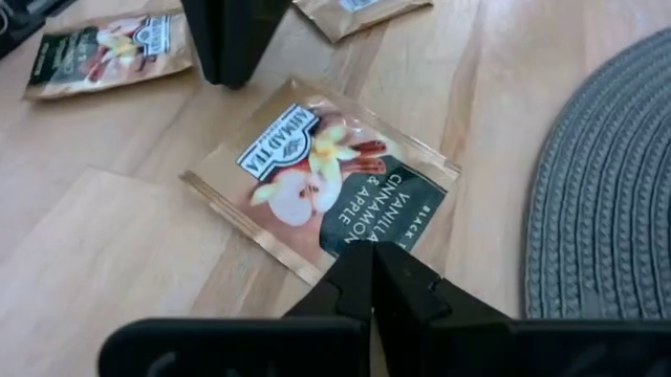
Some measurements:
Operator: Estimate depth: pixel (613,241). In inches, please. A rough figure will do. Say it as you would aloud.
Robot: Four inches
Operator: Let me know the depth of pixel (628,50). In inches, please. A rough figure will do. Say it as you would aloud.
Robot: Six inches
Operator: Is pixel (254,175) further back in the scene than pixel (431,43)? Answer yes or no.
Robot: No
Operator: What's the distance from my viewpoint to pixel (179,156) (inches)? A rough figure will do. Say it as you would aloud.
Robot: Five inches
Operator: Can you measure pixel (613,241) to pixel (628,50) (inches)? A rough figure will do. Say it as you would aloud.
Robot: Four inches
